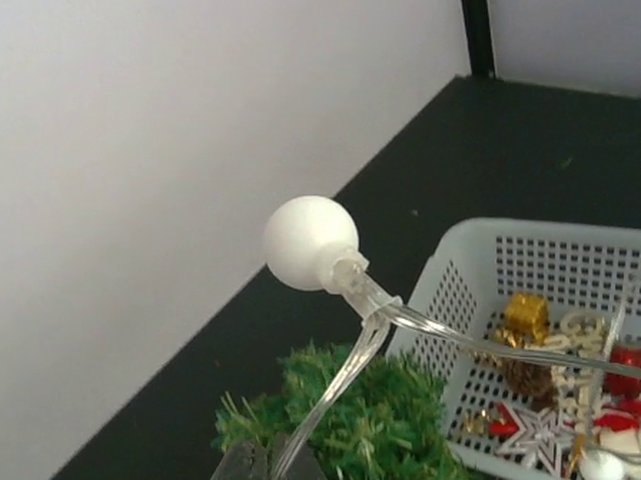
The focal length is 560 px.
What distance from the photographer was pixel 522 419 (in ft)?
1.810

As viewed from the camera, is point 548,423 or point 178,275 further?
point 178,275

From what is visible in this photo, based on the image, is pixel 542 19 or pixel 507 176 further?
pixel 542 19

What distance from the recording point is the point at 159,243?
696mm

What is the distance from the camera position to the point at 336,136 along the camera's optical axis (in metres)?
0.862

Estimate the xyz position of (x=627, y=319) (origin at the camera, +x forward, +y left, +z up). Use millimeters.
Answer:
(593, -311, -81)

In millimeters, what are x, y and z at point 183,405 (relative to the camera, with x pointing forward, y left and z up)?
(705, 177, -214)

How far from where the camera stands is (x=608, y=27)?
2.813ft

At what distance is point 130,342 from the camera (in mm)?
714

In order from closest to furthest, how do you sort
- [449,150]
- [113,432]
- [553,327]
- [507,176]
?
[553,327] → [113,432] → [507,176] → [449,150]

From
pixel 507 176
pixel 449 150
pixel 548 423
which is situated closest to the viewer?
pixel 548 423

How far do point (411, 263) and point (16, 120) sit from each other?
1.619 feet

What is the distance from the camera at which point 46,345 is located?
62.9cm

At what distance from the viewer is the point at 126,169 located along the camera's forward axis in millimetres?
633

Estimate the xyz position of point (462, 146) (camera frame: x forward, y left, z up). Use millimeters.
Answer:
(884, -213, 141)

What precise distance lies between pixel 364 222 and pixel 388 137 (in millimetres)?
187

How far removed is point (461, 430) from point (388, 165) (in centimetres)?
46.3

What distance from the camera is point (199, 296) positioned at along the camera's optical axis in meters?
0.773

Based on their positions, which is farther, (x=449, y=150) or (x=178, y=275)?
(x=449, y=150)

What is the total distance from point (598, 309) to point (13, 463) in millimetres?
698

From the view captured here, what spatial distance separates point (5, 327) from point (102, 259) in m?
0.131

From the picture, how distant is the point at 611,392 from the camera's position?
53.6cm

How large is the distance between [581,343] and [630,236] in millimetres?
117
